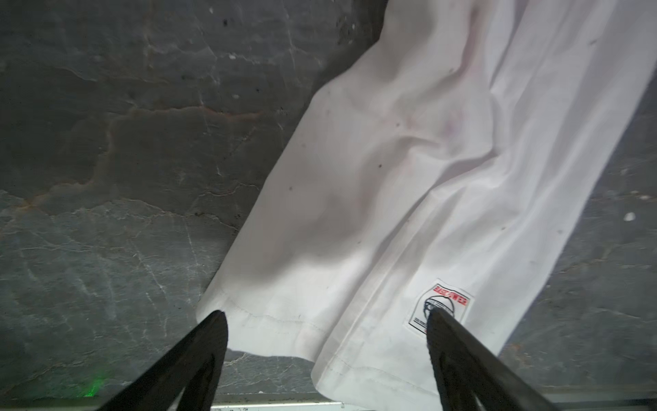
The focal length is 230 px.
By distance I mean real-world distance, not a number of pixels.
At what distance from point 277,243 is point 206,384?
74 millimetres

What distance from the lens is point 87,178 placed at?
0.128 meters

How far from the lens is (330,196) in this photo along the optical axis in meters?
0.144

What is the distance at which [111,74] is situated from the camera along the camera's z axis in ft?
0.396

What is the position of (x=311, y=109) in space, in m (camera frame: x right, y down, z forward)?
(-0.009, -0.048, 0.134)

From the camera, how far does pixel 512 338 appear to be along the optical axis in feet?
0.601

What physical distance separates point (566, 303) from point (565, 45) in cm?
17.8

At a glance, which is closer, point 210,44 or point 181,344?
point 181,344

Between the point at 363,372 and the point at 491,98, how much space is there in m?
0.176

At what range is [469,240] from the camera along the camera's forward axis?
146 mm

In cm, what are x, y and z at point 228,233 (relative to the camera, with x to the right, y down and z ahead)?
(-6.2, 2.1, 14.3)

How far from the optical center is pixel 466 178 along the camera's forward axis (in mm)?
133

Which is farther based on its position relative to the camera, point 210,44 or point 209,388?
point 210,44

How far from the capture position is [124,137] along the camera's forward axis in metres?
0.127

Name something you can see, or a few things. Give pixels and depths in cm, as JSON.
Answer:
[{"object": "small sewn label", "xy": [448, 297], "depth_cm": 15.8}]

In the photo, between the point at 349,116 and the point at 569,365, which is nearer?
the point at 349,116

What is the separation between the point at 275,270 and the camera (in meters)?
0.147

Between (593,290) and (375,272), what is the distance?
18.7 centimetres
